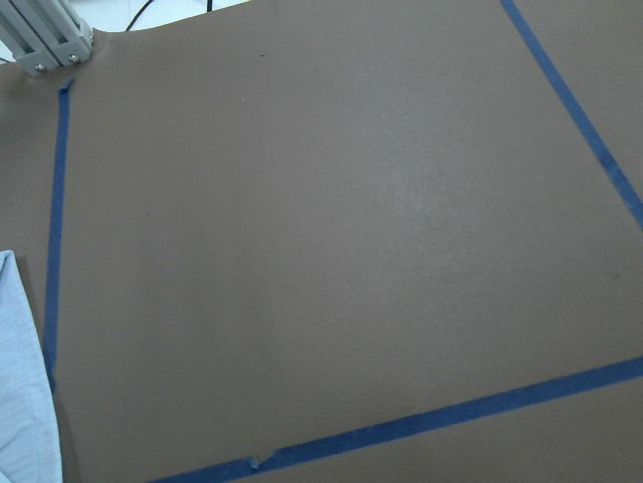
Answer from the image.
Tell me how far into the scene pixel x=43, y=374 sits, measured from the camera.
Depth: 0.303 meters.
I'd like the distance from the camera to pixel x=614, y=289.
Looks like 0.276 meters.
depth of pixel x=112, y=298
I'd say 0.323 meters.
